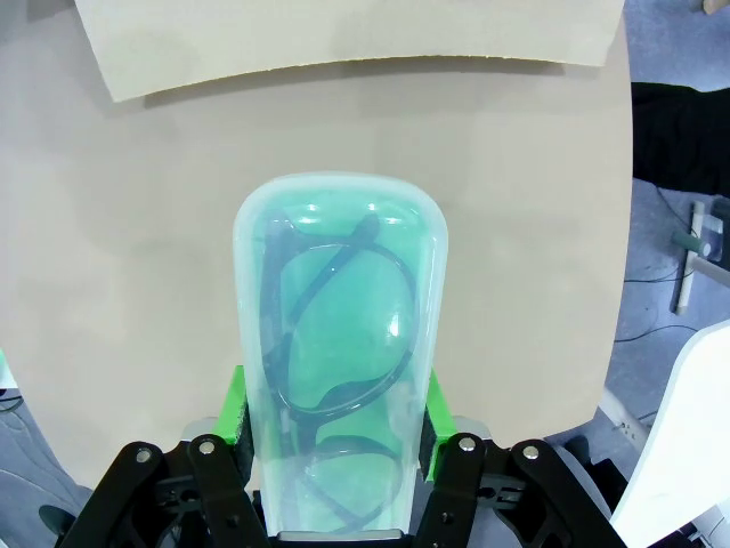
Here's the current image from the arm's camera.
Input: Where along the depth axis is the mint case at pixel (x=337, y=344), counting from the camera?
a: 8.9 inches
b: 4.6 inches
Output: b: 4.6 inches
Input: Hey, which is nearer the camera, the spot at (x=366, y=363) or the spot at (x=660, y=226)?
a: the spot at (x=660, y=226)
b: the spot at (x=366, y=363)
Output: b: the spot at (x=366, y=363)
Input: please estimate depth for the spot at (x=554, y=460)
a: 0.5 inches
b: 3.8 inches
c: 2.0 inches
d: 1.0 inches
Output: b: 3.8 inches
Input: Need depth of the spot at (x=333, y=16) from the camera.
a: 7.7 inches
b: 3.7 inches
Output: a: 7.7 inches
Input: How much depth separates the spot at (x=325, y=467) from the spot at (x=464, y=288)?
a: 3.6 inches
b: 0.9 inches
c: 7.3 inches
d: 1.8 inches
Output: c: 7.3 inches
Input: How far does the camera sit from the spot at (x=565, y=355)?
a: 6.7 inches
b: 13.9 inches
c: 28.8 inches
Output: b: 13.9 inches
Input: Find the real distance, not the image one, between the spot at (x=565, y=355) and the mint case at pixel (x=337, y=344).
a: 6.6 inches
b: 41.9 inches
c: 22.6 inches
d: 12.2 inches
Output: d: 12.2 inches
